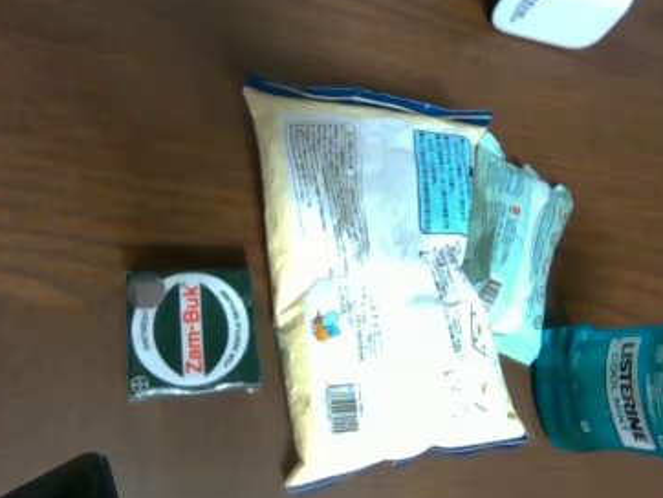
Prompt: From the viewpoint of someone facing the lens, which side is the teal mouthwash bottle at 660,390 on when compared to the soft teal wipes pack, left or right?
(A) left
(B) right
Response: (A) left

Prompt: Once the image is turned upside down by a half-turn rotation, is the soft teal wipes pack on the right or left of the teal mouthwash bottle at 660,390?
(A) left
(B) right
Response: (B) right

Prompt: Calling sorted(objects, key=lambda o: o.y) on pixel coordinates with y pointing down, which is last, the teal mouthwash bottle at 660,390 or the soft teal wipes pack?
(A) the soft teal wipes pack
(B) the teal mouthwash bottle
Response: (B) the teal mouthwash bottle

Prompt: Which side edge of the image is the square green Zam-Buk tin at 189,306 close to, right or left?
(A) left
(B) right
Response: (A) left

